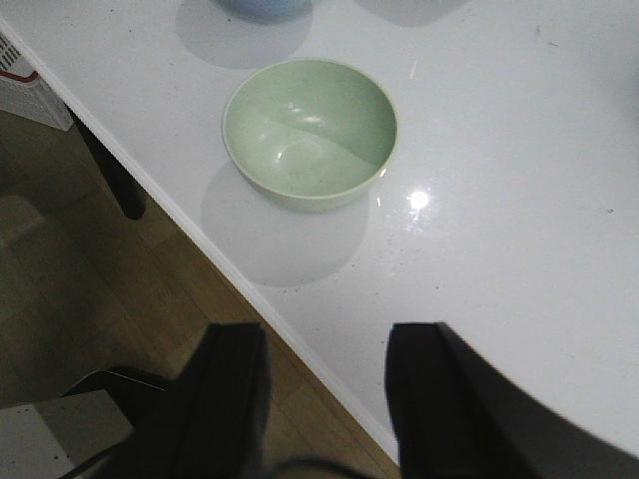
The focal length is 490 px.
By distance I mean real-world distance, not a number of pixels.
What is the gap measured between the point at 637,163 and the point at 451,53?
199mm

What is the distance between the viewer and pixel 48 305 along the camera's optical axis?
1158 mm

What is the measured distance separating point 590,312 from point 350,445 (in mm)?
784

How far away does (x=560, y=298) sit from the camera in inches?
14.92

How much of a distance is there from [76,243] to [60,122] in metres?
0.356

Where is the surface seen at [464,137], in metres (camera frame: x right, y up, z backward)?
(0.135, 0.082, -0.448)

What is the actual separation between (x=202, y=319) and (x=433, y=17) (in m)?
0.860

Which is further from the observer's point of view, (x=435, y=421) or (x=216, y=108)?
(x=216, y=108)

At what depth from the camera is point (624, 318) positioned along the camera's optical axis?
0.373 metres

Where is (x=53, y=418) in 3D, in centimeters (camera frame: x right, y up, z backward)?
(-37.3, -27.1, -70.4)

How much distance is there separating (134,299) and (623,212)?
1.037m

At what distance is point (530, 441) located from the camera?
70mm

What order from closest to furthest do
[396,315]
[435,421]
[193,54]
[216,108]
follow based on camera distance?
1. [435,421]
2. [396,315]
3. [216,108]
4. [193,54]

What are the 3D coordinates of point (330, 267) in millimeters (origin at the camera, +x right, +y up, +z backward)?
(11, -31, -382)

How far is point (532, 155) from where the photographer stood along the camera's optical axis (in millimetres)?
442

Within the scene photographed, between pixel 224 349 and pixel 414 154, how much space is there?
366 millimetres

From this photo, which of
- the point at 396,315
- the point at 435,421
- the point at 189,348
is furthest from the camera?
the point at 189,348

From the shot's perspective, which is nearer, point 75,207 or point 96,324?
point 96,324

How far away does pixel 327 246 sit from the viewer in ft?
1.281

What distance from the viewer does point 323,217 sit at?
15.83 inches

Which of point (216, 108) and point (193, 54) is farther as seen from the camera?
point (193, 54)

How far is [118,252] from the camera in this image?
1222 millimetres

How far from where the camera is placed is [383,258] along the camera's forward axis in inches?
15.27
